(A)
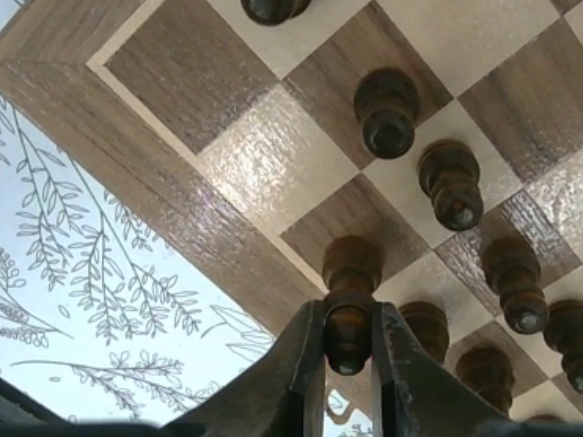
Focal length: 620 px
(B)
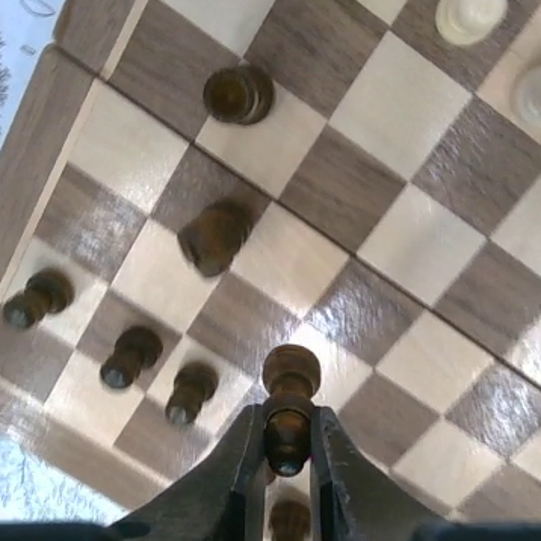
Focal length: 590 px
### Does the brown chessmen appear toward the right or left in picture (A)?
Right

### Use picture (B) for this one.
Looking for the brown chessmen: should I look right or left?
Left

